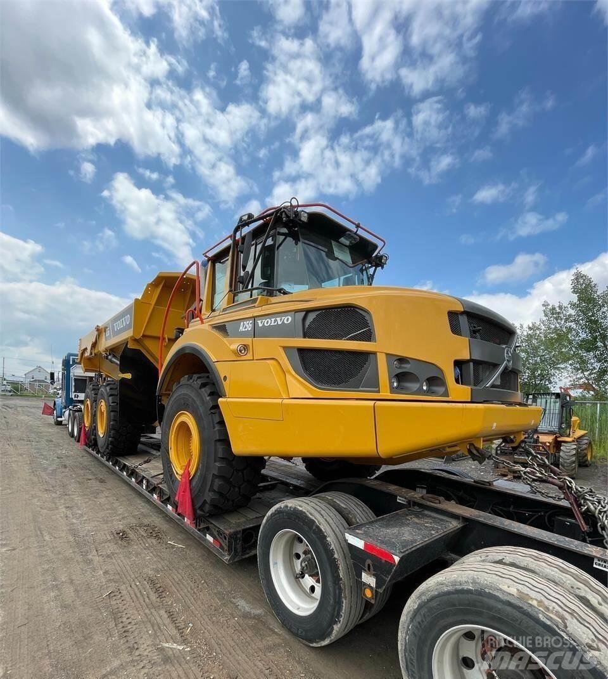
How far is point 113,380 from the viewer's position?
738 centimetres

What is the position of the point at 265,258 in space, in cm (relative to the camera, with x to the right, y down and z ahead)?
(-34, -72, 341)

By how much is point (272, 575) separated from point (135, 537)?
7.18 ft

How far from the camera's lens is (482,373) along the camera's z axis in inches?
103

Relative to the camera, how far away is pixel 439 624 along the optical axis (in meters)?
1.67

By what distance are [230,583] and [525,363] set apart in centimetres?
1987

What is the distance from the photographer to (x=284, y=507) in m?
2.64

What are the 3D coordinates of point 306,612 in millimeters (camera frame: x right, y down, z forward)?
(19, 1776, 2492)

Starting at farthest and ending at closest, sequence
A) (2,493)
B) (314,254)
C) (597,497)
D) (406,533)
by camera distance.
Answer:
1. (2,493)
2. (314,254)
3. (597,497)
4. (406,533)

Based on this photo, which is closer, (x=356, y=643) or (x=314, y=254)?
(x=356, y=643)

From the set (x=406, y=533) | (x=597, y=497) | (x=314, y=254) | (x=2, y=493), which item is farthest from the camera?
(x=2, y=493)

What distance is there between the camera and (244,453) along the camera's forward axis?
2963mm

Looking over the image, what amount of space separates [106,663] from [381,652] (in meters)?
1.70

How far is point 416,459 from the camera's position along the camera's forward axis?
290 cm

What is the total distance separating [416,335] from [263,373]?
1.15 m

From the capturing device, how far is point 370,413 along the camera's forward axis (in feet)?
7.50

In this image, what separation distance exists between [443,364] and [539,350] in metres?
19.8

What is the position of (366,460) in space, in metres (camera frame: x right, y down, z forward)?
(0.54, 1.04, 3.30)

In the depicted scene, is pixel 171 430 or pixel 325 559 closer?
pixel 325 559

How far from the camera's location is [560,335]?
1825cm

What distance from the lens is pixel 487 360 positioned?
2580 mm

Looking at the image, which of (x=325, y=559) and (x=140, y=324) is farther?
(x=140, y=324)

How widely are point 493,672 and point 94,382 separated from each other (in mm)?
9780
